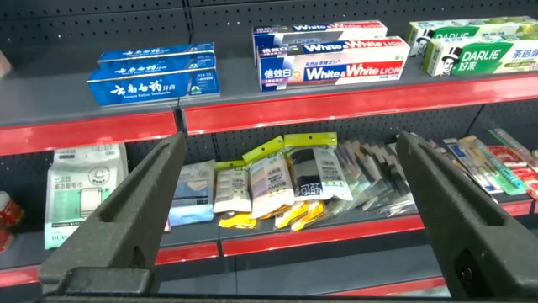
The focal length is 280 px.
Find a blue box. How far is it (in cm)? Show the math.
Location: (163, 80)
Edges: (89, 85), (216, 74)
Size in pixels = √((216 - 89)² + (85 - 74)²) = 127 px
Physical size ≈ 17.6 cm
Distance from the camera = focal length · physical size / size in pixels = 280 · 17.6 / 127 = 38.8 cm
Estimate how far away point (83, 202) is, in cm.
70.4
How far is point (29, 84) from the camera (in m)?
0.476
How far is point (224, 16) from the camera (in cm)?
60.1
